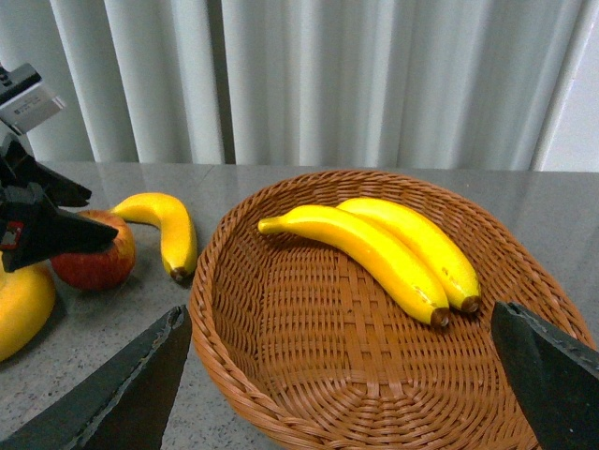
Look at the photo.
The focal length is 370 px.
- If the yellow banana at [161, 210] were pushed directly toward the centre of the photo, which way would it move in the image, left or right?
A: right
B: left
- A
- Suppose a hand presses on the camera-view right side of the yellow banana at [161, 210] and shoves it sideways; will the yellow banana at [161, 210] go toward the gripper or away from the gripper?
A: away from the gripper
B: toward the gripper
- A
